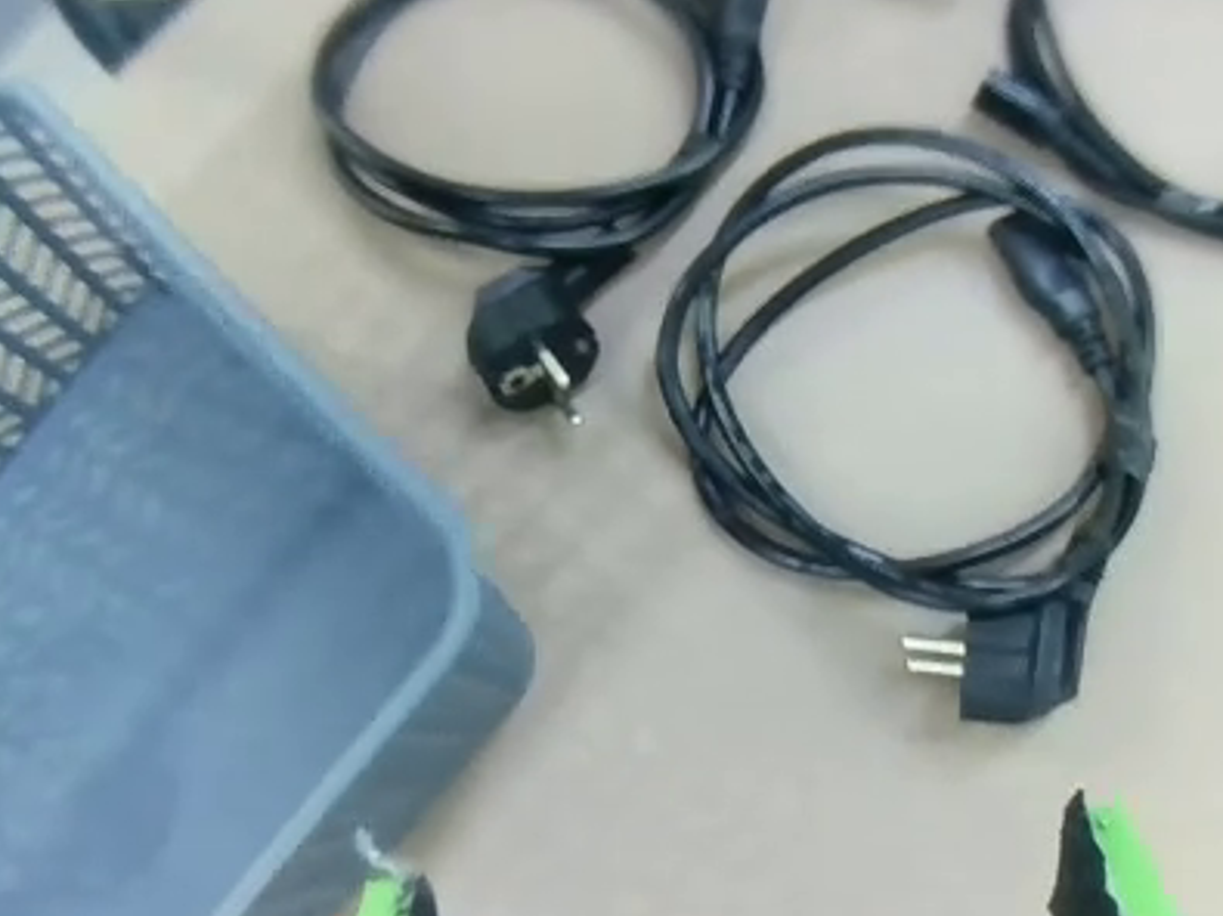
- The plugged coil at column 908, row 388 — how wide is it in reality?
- About 15.6 cm, judging by the image.
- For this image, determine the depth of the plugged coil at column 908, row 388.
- Its depth is about 35.6 cm.
